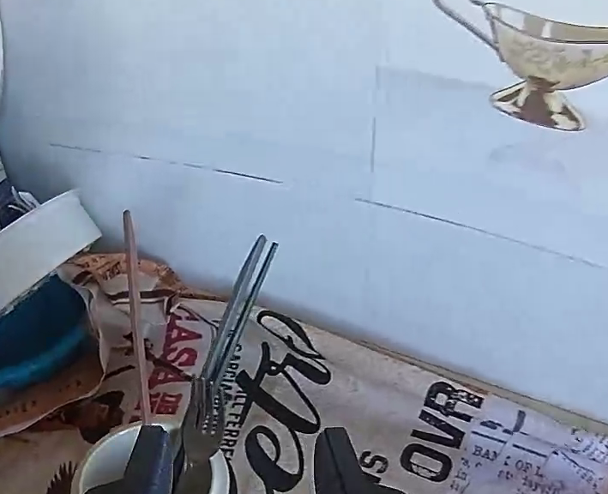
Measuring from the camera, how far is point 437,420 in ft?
1.330

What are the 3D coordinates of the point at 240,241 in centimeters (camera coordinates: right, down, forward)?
(-5.1, -0.5, 43.0)

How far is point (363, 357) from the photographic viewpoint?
1.284 feet

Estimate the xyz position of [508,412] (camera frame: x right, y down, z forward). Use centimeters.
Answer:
(15.0, 11.4, 34.9)

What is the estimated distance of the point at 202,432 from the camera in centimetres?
28.3

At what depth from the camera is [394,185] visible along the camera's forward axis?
0.343 meters

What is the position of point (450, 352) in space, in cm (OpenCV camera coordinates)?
(11.3, 7.8, 38.9)

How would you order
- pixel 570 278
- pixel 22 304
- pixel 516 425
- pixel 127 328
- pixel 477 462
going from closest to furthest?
pixel 570 278 → pixel 516 425 → pixel 477 462 → pixel 22 304 → pixel 127 328

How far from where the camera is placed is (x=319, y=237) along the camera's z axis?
393 millimetres

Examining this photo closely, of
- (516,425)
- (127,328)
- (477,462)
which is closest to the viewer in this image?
(516,425)

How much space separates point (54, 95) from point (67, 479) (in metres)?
0.338

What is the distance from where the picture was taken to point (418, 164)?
1.072 ft

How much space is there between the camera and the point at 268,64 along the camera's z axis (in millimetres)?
334

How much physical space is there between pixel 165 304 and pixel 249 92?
20.2cm

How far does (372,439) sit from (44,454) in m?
0.272

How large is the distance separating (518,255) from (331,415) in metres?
0.199

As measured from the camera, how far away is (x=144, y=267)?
45.7 cm

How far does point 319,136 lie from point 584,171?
0.170m

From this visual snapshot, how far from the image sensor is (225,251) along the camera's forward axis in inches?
17.51

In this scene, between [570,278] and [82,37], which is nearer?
[570,278]

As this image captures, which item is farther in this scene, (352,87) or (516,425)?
(516,425)

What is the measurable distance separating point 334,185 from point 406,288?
3.57 inches

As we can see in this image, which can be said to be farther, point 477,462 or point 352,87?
point 477,462
